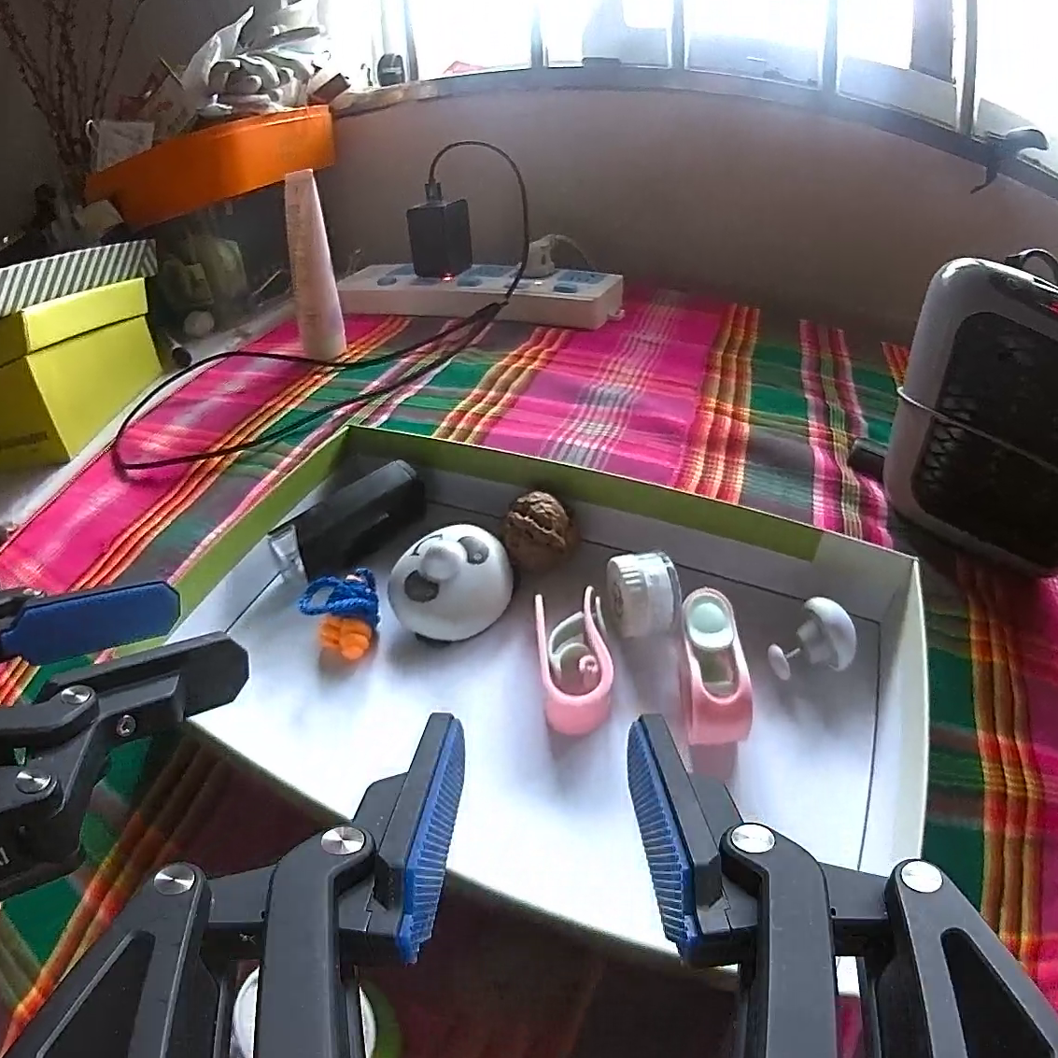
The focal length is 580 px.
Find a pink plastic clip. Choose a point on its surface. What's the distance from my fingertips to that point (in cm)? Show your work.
Where the fingertips would meet: pixel (545, 743), depth ≈ 12.9 cm
Pink plastic clip: pixel (572, 653), depth ≈ 18.0 cm
Forward = object depth - fingertip depth = 18.0 - 12.9 = 5.1 cm
Right of the fingertips ≈ 0.9 cm
Down from the fingertips ≈ -1.5 cm
Straight-line distance = sqrt(forward^2 + right^2 + down^2) = sqrt(5.1^2 + 0.9^2 + (-1.5)^2) = 5.4 cm
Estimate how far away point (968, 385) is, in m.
0.175
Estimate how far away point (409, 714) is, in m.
0.179
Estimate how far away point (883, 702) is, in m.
0.166
